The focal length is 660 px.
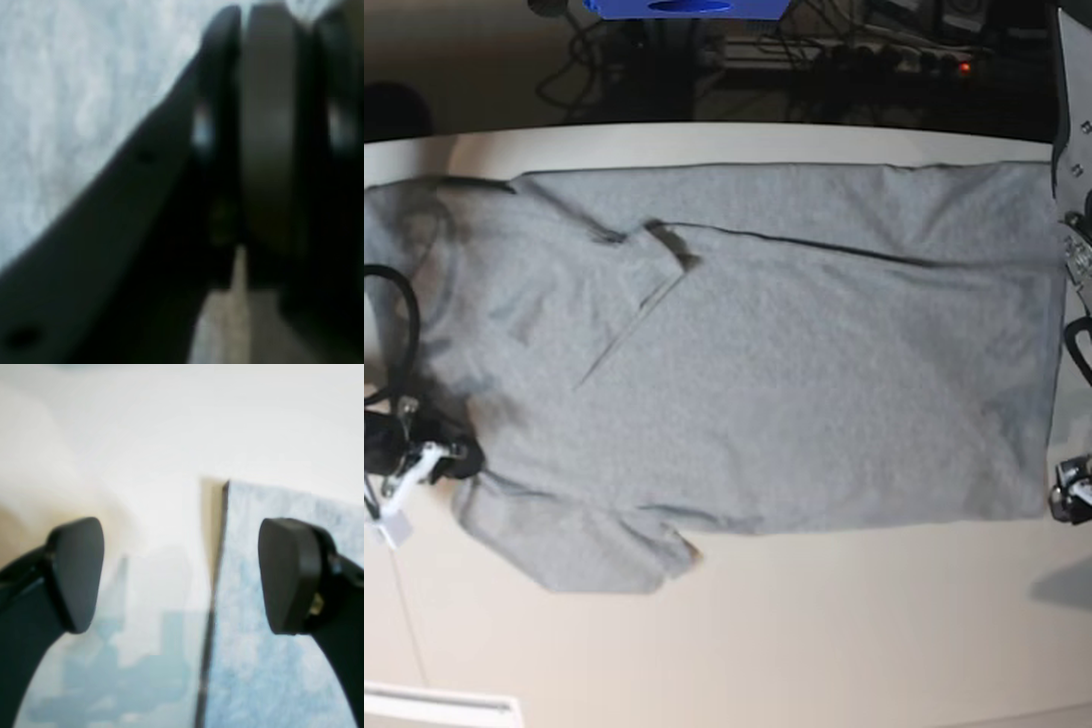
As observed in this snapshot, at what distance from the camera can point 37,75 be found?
165 millimetres

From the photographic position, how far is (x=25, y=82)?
6.59 inches

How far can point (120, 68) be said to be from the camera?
0.147 m

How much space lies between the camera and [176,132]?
9.0 centimetres

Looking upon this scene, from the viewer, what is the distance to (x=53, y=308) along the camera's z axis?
65 millimetres

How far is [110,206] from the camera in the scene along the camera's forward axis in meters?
0.079

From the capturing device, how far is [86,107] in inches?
6.19

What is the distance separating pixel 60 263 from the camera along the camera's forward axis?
2.80 inches
